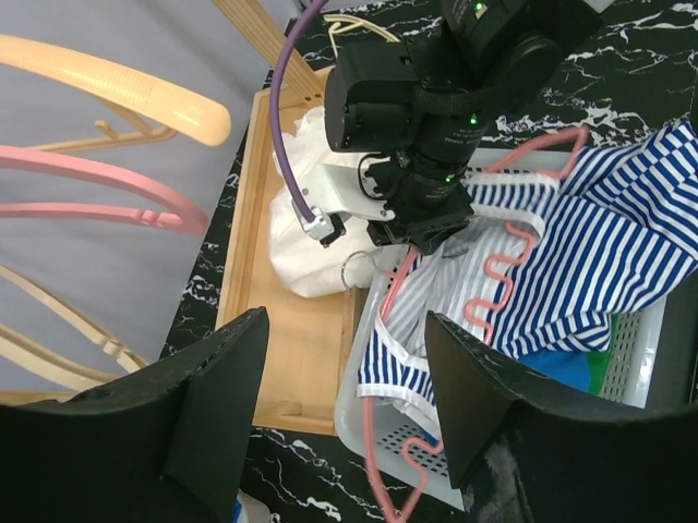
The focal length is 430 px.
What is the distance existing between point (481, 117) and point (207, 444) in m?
0.261

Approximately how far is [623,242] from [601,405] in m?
0.346

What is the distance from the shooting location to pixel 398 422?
1.619ft

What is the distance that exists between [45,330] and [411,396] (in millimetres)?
527

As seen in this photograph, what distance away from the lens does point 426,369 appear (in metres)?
0.406

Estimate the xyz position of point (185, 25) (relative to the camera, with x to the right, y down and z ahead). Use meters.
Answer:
(-0.273, -0.398, 0.697)

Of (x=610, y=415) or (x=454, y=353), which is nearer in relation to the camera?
(x=610, y=415)

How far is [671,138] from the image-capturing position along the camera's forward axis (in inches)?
13.61

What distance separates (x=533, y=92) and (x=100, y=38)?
611mm

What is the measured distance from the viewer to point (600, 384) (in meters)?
0.392

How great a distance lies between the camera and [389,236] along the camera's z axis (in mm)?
368

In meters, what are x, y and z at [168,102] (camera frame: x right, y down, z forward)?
(-0.100, -0.089, 0.231)

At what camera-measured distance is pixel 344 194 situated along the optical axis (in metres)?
0.346

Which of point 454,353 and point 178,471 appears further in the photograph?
point 454,353

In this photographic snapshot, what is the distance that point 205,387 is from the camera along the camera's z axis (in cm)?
8.7

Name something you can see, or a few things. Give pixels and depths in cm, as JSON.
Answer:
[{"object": "wooden tray", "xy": [296, 361], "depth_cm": 61.9}]

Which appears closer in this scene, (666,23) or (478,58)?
(478,58)

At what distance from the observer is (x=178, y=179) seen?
28.98 inches
